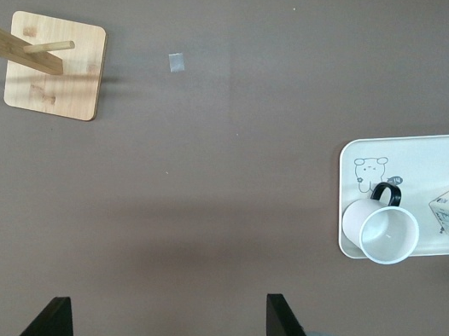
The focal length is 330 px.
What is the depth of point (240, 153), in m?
0.59
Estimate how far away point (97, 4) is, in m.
0.56
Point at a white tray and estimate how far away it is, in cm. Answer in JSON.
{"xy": [427, 162], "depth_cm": 58.6}
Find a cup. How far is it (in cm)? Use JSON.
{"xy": [383, 229], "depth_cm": 59.1}
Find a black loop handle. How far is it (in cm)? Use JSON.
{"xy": [395, 199], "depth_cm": 52.5}
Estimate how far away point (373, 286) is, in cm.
62.0
